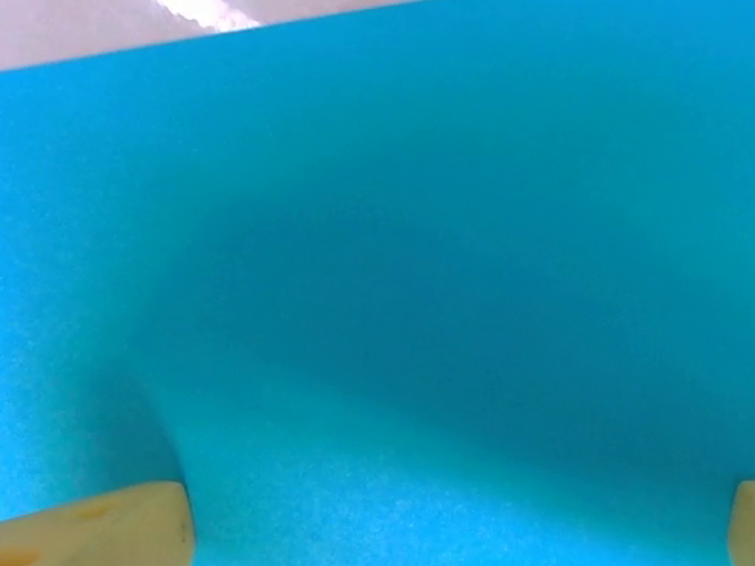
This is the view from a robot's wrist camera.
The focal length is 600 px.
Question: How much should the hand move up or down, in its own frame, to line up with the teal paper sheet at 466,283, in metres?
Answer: up by 0.036 metres

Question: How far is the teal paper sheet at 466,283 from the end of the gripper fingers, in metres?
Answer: ~0.037 metres

